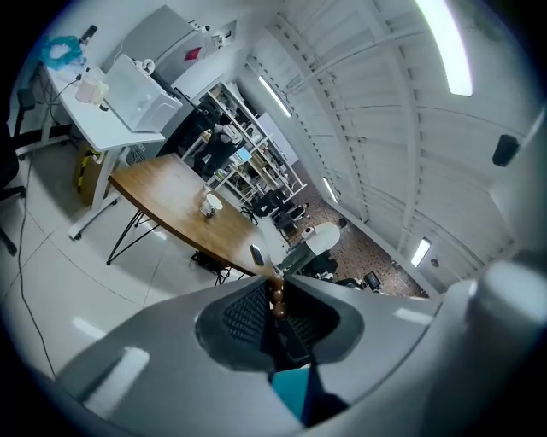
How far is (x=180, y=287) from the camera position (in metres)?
1.130

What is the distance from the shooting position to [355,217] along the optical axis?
4.472m

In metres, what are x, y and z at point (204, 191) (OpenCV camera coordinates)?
(-0.597, -0.234, 1.004)

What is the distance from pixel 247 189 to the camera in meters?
4.137

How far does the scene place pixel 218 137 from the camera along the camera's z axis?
6.846 ft

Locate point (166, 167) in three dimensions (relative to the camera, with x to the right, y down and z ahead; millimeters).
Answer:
(-816, -387, 760)

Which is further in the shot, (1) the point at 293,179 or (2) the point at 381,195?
(1) the point at 293,179

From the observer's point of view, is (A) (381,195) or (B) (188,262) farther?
(A) (381,195)

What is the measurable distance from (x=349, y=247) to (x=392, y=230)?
1569 millimetres

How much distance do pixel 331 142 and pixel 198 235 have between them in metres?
4.125

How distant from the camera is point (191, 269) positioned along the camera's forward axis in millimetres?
1370

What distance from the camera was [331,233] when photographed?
8.908ft

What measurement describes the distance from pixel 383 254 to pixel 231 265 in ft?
15.165

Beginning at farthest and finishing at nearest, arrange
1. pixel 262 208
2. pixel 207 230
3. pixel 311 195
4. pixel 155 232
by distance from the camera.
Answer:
pixel 311 195, pixel 262 208, pixel 155 232, pixel 207 230

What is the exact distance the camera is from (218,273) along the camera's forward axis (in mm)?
1533

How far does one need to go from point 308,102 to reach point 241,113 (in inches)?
81.17

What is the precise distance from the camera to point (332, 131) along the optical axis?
2814 mm

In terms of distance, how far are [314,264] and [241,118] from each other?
198.52 inches

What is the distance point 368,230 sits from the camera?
13.164ft

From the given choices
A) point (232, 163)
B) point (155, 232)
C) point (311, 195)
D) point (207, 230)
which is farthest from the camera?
point (311, 195)

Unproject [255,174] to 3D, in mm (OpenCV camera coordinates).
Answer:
(-651, -1458, 4049)

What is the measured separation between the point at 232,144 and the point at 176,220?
2189 mm

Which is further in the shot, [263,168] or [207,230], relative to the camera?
[263,168]
